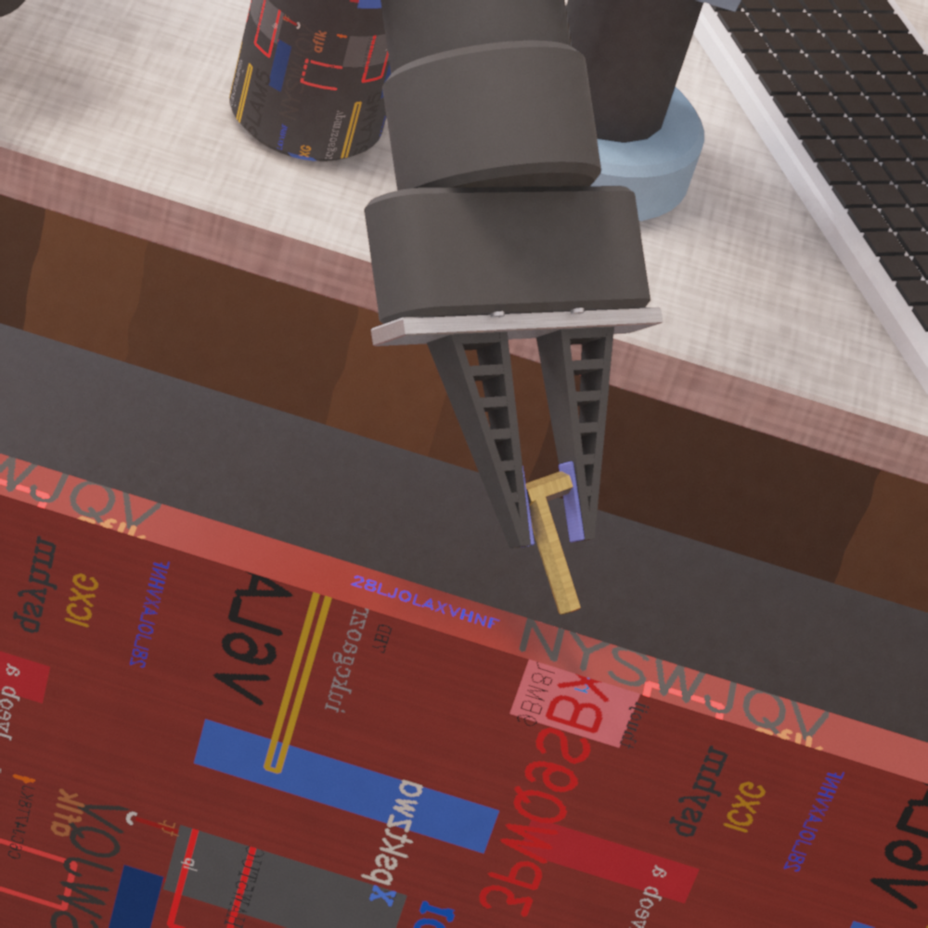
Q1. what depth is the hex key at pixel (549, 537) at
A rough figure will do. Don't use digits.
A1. one hundred two centimetres

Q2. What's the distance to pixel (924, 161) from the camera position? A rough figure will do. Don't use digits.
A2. one hundred fifty-four centimetres

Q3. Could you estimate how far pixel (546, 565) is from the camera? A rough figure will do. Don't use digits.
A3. one hundred two centimetres

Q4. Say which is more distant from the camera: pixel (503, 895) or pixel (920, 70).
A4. pixel (920, 70)

